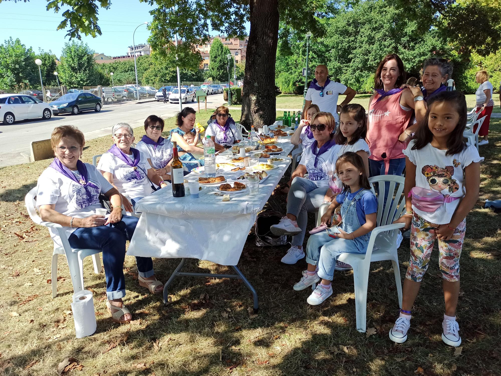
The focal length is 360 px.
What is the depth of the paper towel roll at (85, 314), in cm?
277.7
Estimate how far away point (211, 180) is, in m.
3.36
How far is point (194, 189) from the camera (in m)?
2.93
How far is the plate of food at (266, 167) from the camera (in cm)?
403.5
